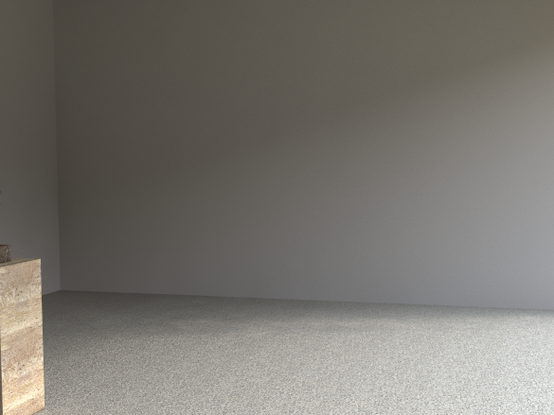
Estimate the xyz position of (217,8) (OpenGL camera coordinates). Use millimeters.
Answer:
(-485, 1627, -6875)

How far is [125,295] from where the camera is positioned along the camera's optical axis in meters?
7.10

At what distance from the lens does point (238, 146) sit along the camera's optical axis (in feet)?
22.6

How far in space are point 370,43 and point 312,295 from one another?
2051mm

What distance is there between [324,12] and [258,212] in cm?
168

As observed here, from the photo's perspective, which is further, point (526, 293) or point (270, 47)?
point (270, 47)

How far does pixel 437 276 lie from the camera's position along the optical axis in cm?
651

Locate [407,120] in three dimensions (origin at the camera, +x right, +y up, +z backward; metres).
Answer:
(1.01, 0.67, -6.50)

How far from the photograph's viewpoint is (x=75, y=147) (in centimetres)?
730

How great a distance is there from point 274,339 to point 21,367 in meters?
1.97

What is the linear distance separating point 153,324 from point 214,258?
4.22 feet

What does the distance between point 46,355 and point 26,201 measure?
90.5 inches

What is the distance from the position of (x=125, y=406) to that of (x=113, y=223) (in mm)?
3508

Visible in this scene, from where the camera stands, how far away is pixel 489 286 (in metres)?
6.41

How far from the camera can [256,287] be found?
22.7 ft

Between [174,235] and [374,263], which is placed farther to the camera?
[174,235]

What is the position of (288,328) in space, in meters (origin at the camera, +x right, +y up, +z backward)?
(0.08, -0.82, -5.66)

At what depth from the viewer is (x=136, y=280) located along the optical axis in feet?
23.7

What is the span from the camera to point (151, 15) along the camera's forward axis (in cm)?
704

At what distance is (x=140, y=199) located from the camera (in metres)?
7.16

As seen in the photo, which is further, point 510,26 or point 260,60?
point 260,60
